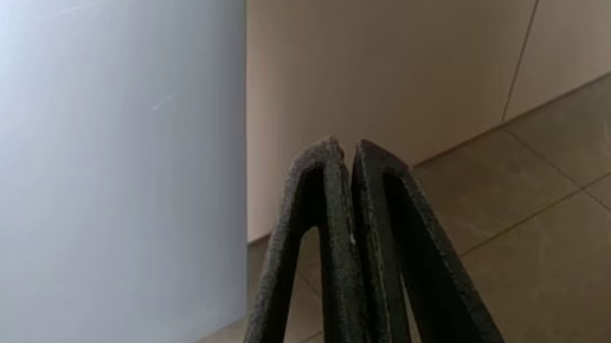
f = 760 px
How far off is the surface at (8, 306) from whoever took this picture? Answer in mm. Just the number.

930

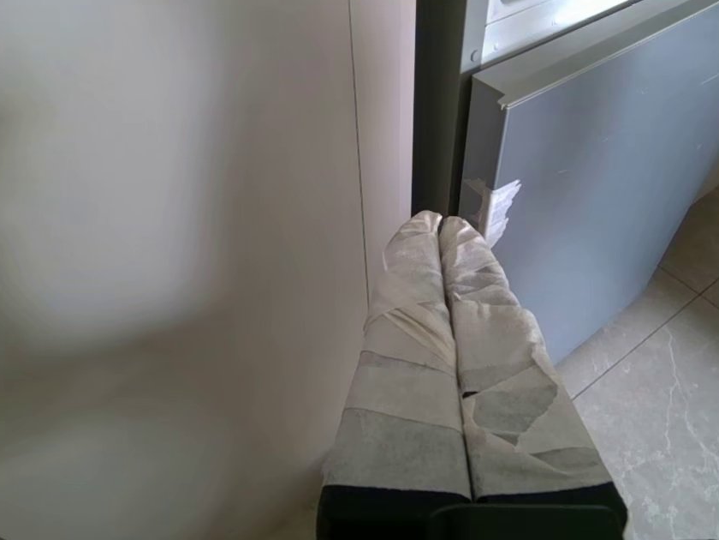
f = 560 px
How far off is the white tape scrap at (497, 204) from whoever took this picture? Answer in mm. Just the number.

585

